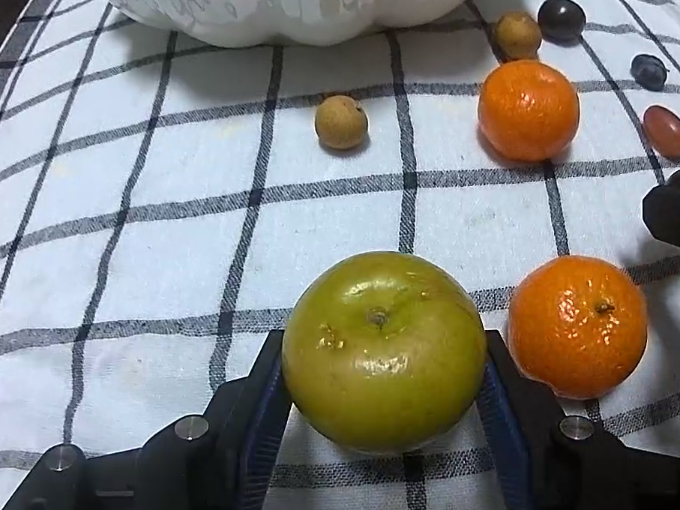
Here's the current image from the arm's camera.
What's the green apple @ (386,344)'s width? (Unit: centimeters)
4.3 centimeters.

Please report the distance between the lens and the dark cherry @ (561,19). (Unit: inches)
8.9 inches.

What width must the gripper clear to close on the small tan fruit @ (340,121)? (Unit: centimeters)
2.1 centimeters.

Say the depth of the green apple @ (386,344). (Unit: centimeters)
8.8 centimeters.

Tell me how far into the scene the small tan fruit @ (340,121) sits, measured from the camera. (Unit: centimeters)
18.2 centimeters.

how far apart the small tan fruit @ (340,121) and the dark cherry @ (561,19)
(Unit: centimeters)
14.5 centimeters.

